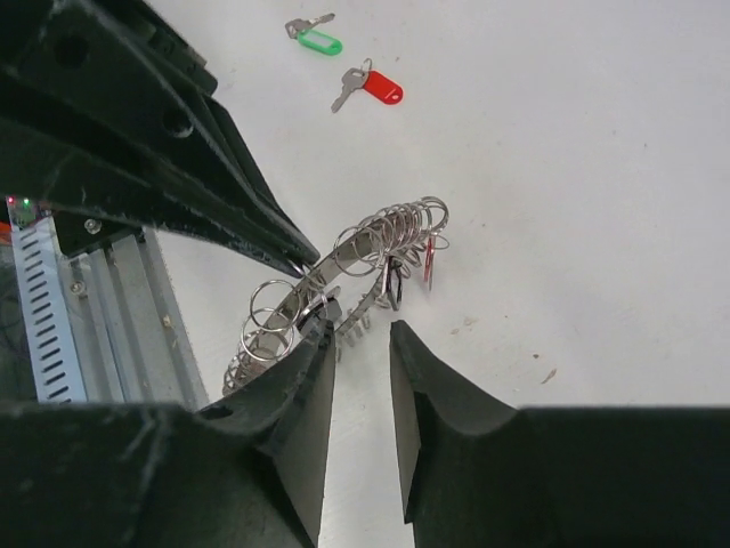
is pixel <5, 297> closer than 200mm to the camera
=> No
nearer the camera? pixel <702, 307> or pixel <113, 201>
=> Pixel <113, 201>
From where this photo was taken, how far away is pixel <549, 244> in mm?
=> 349mm
Which one is closer to the lens, pixel <204, 144> or pixel <537, 272>, in this image?
=> Pixel <204, 144>
Estimate the true distance between pixel <702, 307> and pixel <204, 144>. Measure in mm.
=> 354mm
What is the Euclidean distance between pixel <113, 201> and pixel <5, 297> in mm?
=> 361mm
Tell me the distance from the viewpoint to pixel <159, 305>. Measure in mm.
=> 368mm
Let me check the distance from pixel <549, 244> to pixel <159, 305>. Measure in mm.
=> 321mm
